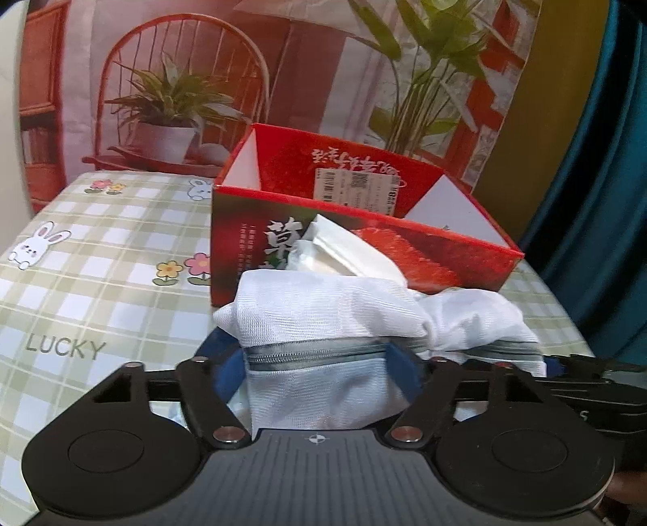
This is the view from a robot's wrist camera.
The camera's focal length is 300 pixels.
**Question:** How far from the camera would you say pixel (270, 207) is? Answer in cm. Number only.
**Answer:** 22.0

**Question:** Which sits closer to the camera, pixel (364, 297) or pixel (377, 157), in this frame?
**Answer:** pixel (364, 297)

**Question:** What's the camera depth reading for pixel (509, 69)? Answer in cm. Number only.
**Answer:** 44.2

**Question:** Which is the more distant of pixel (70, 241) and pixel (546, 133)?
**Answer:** pixel (546, 133)

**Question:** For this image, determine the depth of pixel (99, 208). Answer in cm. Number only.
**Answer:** 35.6

